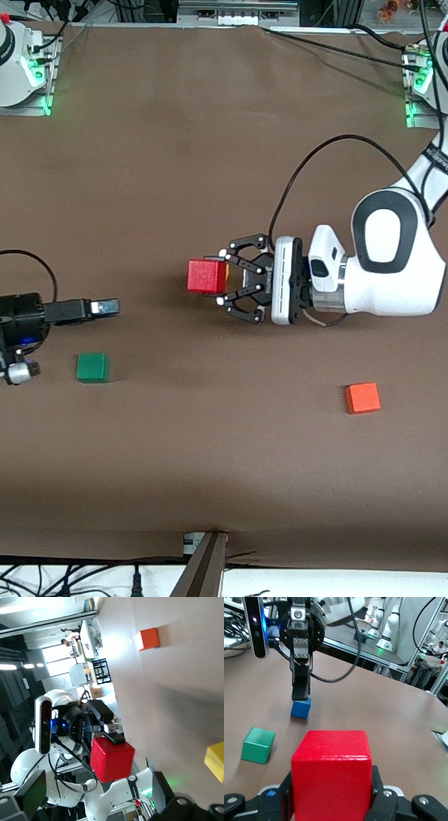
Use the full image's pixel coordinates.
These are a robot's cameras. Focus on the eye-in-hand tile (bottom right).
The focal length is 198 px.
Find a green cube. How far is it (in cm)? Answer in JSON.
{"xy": [258, 745], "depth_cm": 39.0}
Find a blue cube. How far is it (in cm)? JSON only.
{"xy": [301, 709], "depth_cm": 59.5}
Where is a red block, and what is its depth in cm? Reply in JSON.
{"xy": [331, 773], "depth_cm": 12.1}
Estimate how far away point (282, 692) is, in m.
0.721
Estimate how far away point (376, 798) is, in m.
0.111
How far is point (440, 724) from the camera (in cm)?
99.9
